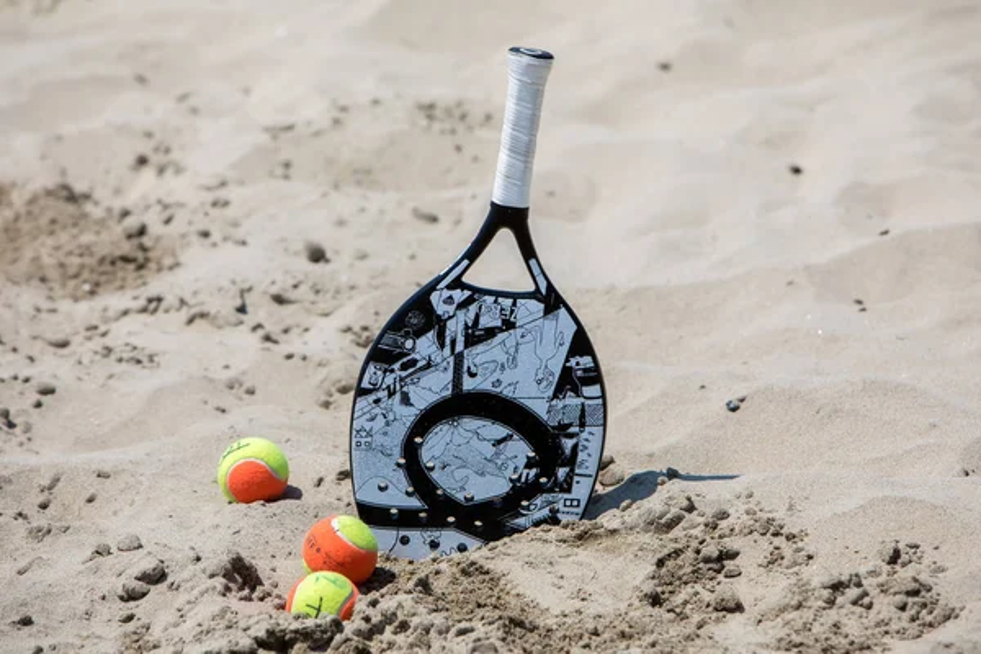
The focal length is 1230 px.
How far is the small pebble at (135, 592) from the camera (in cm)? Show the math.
Edge pixels: (116, 592), (150, 589)
Actual size ≈ 6.0 cm
Apparent size = √((150 - 116)² + (592 - 589)²) = 34 px
Distance from the camera = focal length × actual size / apparent size = 1230 × 6.0 / 34 = 217.1 cm
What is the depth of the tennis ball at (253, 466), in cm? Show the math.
Edge pixels: (217, 471), (289, 471)
Actual size ≈ 14.7 cm
Apparent size = 289 - 217 = 72 px
Distance from the camera = focal length × actual size / apparent size = 1230 × 14.7 / 72 = 251.1 cm
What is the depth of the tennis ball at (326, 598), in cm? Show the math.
Edge pixels: (287, 596), (358, 596)
Actual size ≈ 12.2 cm
Apparent size = 358 - 287 = 71 px
Distance from the camera = focal length × actual size / apparent size = 1230 × 12.2 / 71 = 211.4 cm
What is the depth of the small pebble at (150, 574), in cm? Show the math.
Edge pixels: (133, 578), (164, 565)
Actual size ≈ 6.1 cm
Apparent size = √((164 - 133)² + (578 - 565)²) = 34 px
Distance from the camera = focal length × actual size / apparent size = 1230 × 6.1 / 34 = 220.7 cm
